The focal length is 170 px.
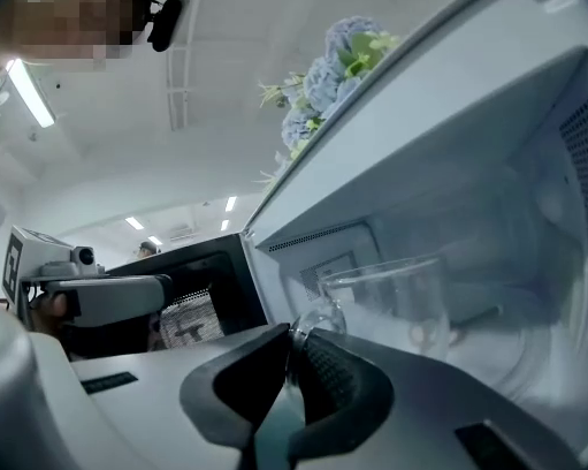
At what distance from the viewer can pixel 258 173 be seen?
2.834m

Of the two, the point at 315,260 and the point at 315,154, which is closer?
the point at 315,154

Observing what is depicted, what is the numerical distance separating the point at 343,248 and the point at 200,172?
9.187 ft

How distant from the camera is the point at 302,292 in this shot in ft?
0.873

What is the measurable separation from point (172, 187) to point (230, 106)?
5.218ft

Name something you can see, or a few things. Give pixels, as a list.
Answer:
- cup (396,289)

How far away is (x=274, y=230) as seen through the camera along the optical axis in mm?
169

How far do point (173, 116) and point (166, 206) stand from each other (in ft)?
4.438

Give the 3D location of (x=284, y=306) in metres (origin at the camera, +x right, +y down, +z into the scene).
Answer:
(-0.014, 0.107, 0.249)

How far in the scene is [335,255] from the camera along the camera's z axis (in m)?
0.303

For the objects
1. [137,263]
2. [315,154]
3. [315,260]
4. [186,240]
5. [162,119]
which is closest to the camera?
[315,154]

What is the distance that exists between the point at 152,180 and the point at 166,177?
212mm

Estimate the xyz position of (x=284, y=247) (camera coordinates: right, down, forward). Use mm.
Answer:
(-14, 18, 256)

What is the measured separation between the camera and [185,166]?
91.94 inches

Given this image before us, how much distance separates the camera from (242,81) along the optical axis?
201.7 centimetres

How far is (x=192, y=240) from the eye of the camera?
663.2cm

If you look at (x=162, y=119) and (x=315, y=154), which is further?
(x=162, y=119)

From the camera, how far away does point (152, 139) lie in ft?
6.837
